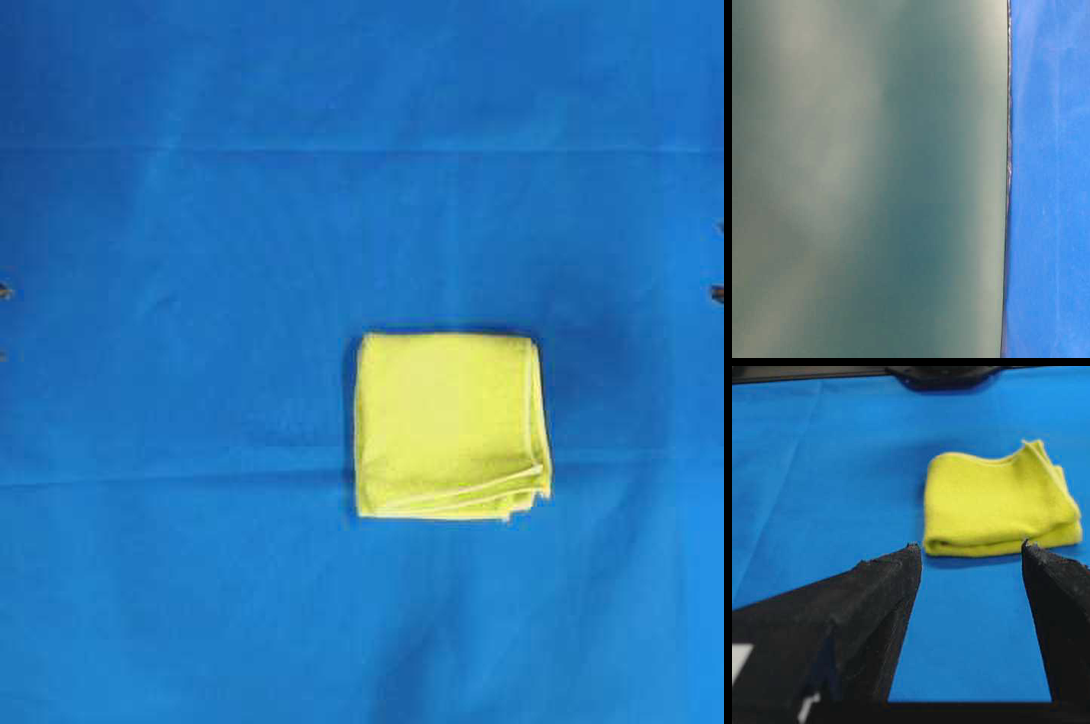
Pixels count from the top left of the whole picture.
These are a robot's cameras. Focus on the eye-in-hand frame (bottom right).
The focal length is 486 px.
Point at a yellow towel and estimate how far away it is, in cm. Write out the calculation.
Location: (995, 503)
Edge pixels: (924, 511), (1068, 490)
Span in pixels = sqrt((1068 - 924)^2 + (511 - 490)^2) = 146 px
True span: about 14.0 cm
Depth = focal length * true span / span in pixels = 486 * 14.0 / 146 = 46.6 cm
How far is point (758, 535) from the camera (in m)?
0.502
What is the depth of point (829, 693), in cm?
9.0
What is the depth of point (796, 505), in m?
0.538
